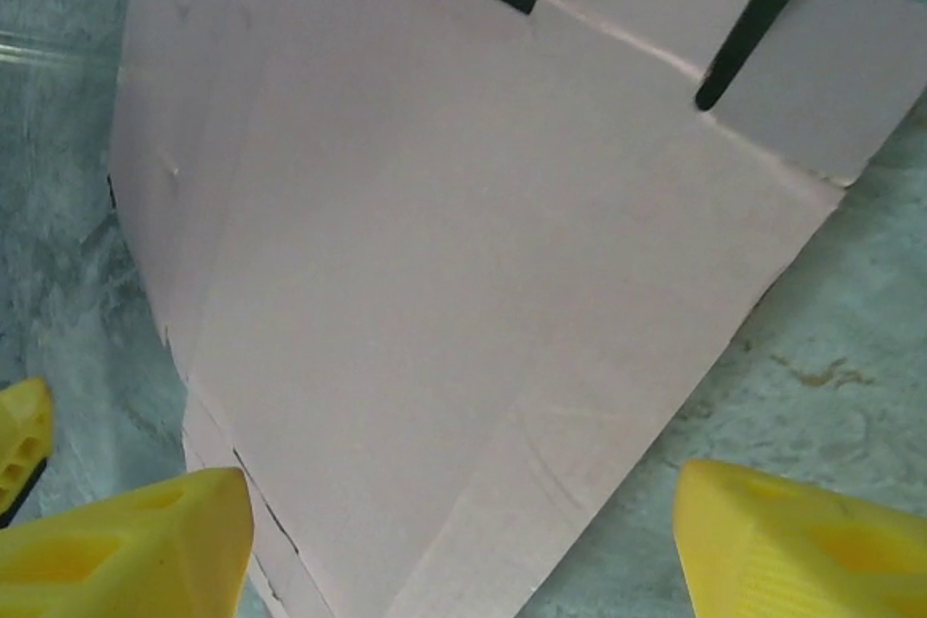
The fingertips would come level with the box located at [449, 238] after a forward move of 8.8 centimeters.
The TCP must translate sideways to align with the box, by 0.3 centimeters left.
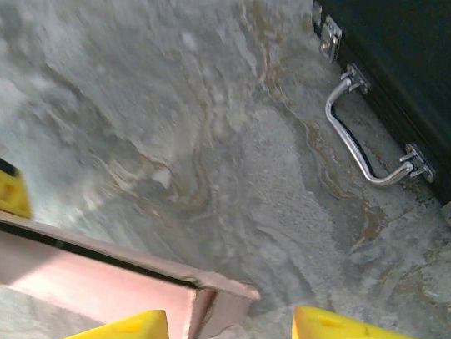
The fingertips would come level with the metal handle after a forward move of 23.9 centimeters.
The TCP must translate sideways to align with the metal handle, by 11.3 centimeters right.
